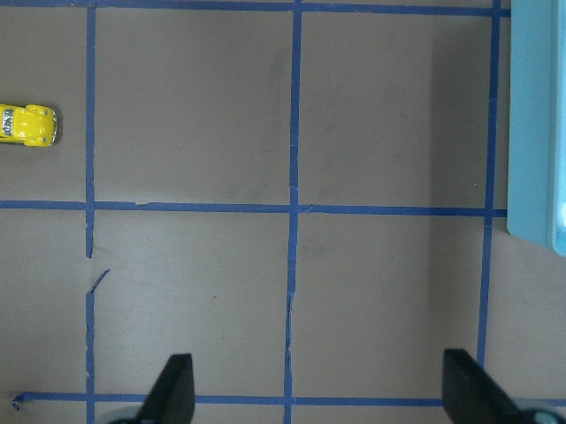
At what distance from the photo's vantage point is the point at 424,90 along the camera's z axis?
1.619 ft

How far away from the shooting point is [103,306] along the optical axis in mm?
505

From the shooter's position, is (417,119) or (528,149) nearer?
(528,149)

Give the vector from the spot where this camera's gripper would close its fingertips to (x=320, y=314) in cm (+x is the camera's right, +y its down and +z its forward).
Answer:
(3.2, 6.9, 34.7)

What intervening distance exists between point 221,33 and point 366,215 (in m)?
0.279

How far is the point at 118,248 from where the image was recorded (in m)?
0.501

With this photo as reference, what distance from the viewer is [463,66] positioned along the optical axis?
0.492 m

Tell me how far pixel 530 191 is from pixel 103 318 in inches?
20.36

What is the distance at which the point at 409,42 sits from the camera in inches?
19.29

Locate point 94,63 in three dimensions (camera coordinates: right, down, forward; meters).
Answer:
(-0.227, -0.177, 0.488)

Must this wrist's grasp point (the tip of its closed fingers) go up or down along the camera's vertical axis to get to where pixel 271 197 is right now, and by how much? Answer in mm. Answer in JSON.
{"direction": "up", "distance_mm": 75}

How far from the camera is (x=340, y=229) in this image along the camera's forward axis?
19.76 inches

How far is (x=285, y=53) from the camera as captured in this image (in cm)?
48.9

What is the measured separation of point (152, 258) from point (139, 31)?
0.890 ft

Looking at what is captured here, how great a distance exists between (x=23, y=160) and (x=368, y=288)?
1.465 feet

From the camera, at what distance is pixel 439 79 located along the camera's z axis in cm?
49.3

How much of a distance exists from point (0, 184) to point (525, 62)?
62.6cm

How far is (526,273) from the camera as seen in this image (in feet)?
1.665

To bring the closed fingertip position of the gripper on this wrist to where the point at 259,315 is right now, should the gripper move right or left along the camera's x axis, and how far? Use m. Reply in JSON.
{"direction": "left", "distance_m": 0.043}

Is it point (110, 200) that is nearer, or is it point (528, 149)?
point (528, 149)

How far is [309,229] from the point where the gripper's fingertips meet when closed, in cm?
34.4

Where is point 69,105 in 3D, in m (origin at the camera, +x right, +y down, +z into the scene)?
(-0.258, -0.128, 0.491)

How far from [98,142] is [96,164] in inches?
1.05

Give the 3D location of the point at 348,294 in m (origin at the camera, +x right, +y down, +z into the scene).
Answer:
(0.078, 0.102, 0.507)
